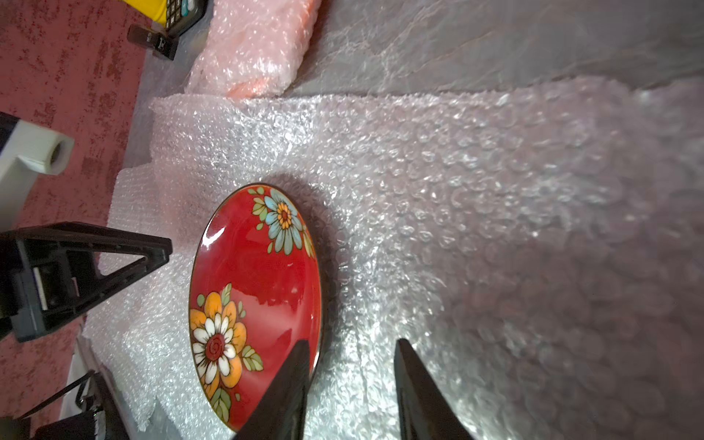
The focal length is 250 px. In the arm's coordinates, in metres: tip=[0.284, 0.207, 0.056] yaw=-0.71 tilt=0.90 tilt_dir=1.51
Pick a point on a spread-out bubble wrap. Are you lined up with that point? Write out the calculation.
Spread-out bubble wrap: pixel (504, 217)
Going straight down, the gripper lands at: (399, 334)
Offset right in the picture ≈ 0.053 m
Offset up in the picture ≈ 0.052 m
Picture right, in the arm's axes = (cos(yaw), sin(yaw)) = (cos(-0.71), sin(-0.71)) = (0.758, -0.652)
Picture up, in the arm's axes = (-sin(yaw), cos(yaw)) = (0.652, 0.758)
Move = offset right × picture right + offset up × picture up = 0.053 × (0.758, -0.652) + 0.052 × (0.652, 0.758) = (0.074, 0.005) m
New position = tip + move = (0.284, 0.207) + (0.074, 0.005) = (0.358, 0.212) m
Length of the move = √(0.074² + 0.005²) = 0.074 m
Lined up (within 0.02 m)? 0.074 ≥ 0.02, so no
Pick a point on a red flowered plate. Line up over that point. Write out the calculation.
Red flowered plate: pixel (255, 301)
Going straight down, the gripper lands at: (399, 334)
Offset right in the picture ≈ -0.116 m
Offset up in the picture ≈ 0.007 m
Picture right, in the arm's axes = (cos(yaw), sin(yaw)) = (cos(-0.71), sin(-0.71)) = (0.758, -0.652)
Picture up, in the arm's axes = (-sin(yaw), cos(yaw)) = (0.652, 0.758)
Move = offset right × picture right + offset up × picture up = -0.116 × (0.758, -0.652) + 0.007 × (0.652, 0.758) = (-0.083, 0.081) m
New position = tip + move = (0.284, 0.207) + (-0.083, 0.081) = (0.201, 0.288) m
Length of the move = √((-0.083)² + 0.081²) = 0.116 m
Lined up already (within 0.02 m)? 0.116 ≥ 0.02, so no
